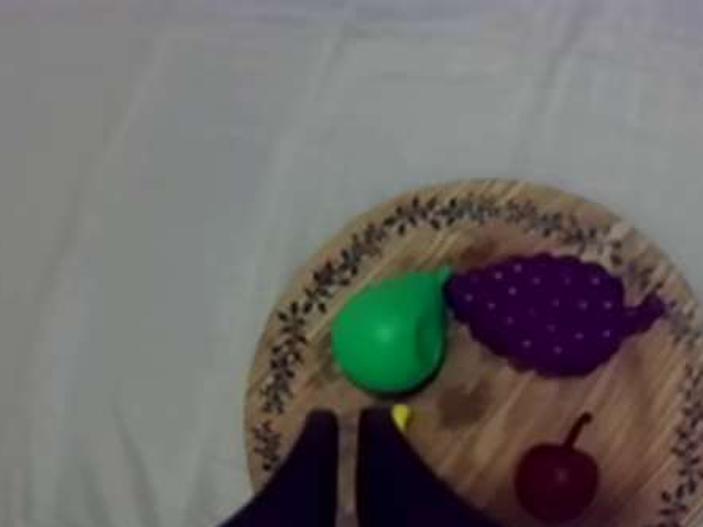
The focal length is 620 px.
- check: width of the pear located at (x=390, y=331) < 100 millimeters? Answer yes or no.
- Yes.
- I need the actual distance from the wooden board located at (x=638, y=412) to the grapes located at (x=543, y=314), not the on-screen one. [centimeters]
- 9.6 centimeters.
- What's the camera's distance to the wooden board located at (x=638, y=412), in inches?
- 13.7 inches.
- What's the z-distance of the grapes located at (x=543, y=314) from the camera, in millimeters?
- 340 millimeters.
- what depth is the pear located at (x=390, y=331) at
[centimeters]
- 36.3 centimeters.
